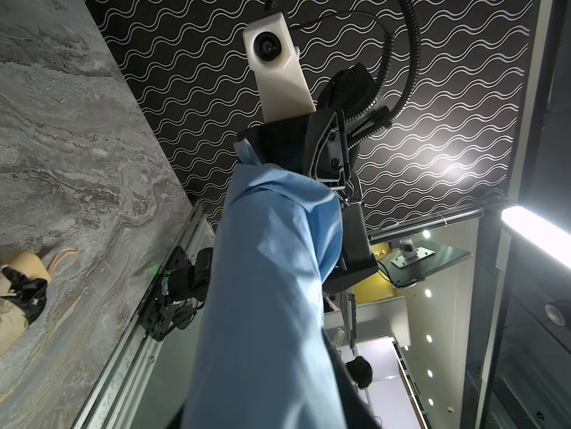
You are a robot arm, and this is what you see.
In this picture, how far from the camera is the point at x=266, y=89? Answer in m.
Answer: 0.214 metres
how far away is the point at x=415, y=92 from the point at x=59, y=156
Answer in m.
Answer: 0.752 metres
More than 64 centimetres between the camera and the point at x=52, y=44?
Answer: no
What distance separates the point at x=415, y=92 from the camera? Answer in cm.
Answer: 60.8 centimetres
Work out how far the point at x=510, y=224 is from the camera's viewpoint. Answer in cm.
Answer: 67.5 centimetres
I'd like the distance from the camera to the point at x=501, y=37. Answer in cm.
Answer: 55.4 centimetres
